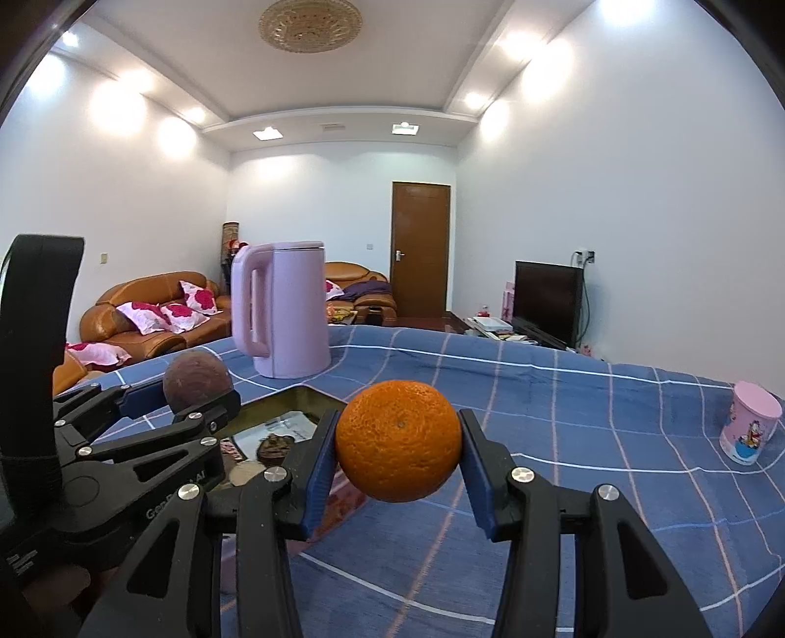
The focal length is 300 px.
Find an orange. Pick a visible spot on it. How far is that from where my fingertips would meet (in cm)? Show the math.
Where the fingertips would meet: at (398, 420), depth ≈ 12.9 cm
Orange: at (399, 433), depth ≈ 9.2 cm
Ahead = object depth − fingertip depth = 9.2 − 12.9 = -3.7 cm
Right of the fingertips ≈ 0.0 cm
Down from the fingertips ≈ -0.6 cm
Straight-line distance = √(ahead² + right² + down²) = √((-3.7)² + 0.0² + (-0.6)²) = 3.7 cm
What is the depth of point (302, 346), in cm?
46.0
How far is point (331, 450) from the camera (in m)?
0.09
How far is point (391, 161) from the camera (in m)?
3.96
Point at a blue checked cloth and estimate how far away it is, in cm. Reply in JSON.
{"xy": [407, 570], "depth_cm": 15.4}
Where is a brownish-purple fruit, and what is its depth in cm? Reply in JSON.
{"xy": [197, 377], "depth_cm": 14.6}
